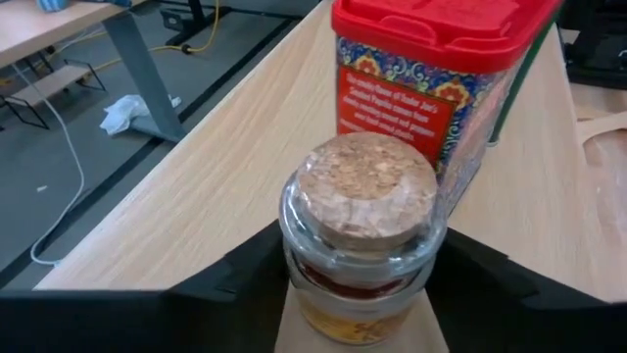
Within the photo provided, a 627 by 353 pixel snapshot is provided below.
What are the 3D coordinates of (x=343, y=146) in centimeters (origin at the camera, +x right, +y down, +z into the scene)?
(0.7, -0.8, 8.0)

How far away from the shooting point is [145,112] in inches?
68.95

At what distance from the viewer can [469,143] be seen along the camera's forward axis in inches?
4.12

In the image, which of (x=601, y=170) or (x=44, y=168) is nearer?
(x=601, y=170)

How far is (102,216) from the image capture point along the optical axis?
1384mm

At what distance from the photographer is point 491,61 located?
0.077 metres

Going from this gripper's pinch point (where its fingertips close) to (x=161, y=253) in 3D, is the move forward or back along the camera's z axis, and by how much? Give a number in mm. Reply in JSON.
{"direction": "forward", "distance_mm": 19}

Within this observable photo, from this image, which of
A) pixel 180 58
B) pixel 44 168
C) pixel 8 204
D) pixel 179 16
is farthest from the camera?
pixel 179 16

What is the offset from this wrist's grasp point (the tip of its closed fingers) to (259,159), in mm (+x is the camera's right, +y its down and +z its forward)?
(-40, -30, 53)

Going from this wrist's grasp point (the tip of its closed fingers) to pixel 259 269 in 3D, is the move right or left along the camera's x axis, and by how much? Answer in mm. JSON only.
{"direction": "left", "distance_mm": 23}

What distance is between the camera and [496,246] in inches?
4.83

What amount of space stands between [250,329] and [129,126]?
1.989m

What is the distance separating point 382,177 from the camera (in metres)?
0.072

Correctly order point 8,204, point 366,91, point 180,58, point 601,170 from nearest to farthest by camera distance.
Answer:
1. point 366,91
2. point 601,170
3. point 8,204
4. point 180,58

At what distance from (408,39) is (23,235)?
5.933ft

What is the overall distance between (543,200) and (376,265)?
0.111 metres

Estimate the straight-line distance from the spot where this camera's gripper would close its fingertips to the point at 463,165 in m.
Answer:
0.050

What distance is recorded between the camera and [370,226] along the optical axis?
2.54 inches

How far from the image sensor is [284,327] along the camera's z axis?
107 millimetres

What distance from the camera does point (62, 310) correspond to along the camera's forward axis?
34 millimetres

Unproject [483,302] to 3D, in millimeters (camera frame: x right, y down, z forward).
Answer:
(34, 25, 64)

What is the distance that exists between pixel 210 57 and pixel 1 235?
151.8 centimetres

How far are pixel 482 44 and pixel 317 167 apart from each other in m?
0.050

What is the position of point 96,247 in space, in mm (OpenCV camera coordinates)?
(-92, 28, 132)

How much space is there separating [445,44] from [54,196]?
1.887 metres

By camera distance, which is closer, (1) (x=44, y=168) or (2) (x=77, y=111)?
(1) (x=44, y=168)

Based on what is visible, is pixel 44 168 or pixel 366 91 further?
pixel 44 168
